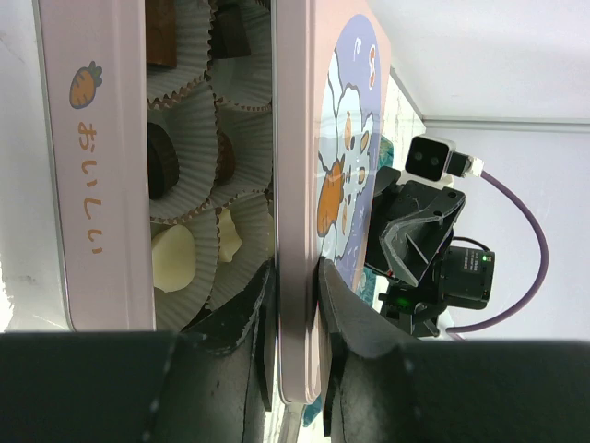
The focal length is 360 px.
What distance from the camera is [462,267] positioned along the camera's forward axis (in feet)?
1.277

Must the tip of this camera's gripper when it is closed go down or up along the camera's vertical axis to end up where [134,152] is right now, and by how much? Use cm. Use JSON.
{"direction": "up", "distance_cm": 4.3}

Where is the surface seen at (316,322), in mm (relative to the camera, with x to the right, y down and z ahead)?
(6, 37, 135)

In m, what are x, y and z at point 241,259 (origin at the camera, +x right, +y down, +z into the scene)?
(-0.041, 0.026, 0.255)

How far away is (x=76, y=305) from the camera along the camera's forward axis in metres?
0.165

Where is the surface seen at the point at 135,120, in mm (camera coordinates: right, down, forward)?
(-57, -36, 125)

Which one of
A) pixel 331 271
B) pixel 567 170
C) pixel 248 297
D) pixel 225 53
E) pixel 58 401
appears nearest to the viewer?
pixel 58 401

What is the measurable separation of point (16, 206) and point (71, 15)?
7.6cm

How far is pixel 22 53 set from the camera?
135mm

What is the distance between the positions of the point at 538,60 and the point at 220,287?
1.956 feet

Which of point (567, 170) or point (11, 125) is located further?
point (567, 170)

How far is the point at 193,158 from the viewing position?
7.55 inches

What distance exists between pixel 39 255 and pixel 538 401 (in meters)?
0.178

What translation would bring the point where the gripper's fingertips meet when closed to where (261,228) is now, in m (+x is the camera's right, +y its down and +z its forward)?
(-0.025, -0.015, 0.101)

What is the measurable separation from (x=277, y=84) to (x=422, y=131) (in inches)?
37.13

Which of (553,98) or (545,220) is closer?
(553,98)

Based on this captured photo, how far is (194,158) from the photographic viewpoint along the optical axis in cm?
19.2

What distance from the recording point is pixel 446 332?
47.3 centimetres

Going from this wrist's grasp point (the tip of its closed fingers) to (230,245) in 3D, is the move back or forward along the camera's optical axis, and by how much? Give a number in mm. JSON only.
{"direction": "forward", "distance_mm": 88}

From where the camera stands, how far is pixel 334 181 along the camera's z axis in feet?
0.529

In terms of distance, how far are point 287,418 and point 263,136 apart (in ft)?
1.019

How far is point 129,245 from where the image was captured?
13.8 cm

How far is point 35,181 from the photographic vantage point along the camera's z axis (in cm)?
14.6

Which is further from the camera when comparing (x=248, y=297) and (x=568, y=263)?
(x=568, y=263)

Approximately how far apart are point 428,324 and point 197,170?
362mm

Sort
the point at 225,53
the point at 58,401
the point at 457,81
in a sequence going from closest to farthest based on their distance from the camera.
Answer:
the point at 58,401 < the point at 225,53 < the point at 457,81

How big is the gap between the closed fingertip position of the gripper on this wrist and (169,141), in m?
0.089
